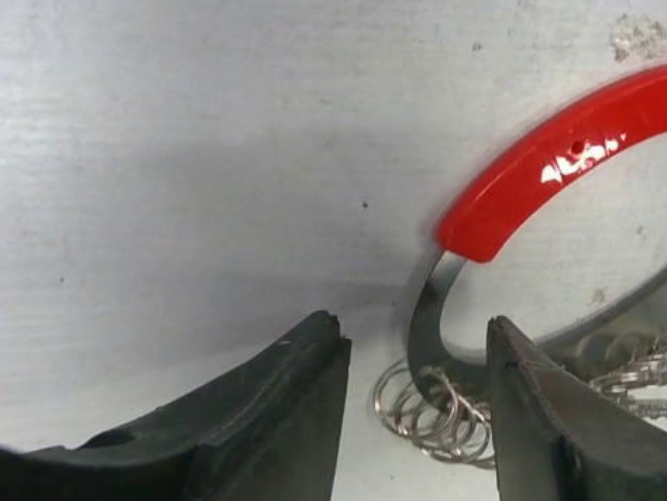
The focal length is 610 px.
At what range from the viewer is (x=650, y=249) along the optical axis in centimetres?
17.0

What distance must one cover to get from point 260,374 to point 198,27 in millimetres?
66

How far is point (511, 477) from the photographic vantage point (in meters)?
0.095

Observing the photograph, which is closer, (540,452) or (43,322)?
(540,452)

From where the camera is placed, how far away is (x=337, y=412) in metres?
0.141

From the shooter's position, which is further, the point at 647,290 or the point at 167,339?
the point at 647,290

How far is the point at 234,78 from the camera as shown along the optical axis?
12.6cm

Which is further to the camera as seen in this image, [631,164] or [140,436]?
[631,164]

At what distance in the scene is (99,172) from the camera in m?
0.130

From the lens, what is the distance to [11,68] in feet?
0.388

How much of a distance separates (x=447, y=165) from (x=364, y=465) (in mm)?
95

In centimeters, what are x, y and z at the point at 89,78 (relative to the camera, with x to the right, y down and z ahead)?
(-4.4, -3.2, 12.1)

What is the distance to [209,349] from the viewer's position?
154 mm

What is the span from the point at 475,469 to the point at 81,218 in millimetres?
141

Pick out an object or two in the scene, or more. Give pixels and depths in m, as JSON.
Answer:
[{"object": "red sleeve", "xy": [573, 157], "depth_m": 0.145}]

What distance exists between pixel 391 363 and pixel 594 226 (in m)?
0.068

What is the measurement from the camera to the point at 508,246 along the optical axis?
158 millimetres

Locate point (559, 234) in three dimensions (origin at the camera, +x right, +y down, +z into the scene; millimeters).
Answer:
(62, -4, 161)
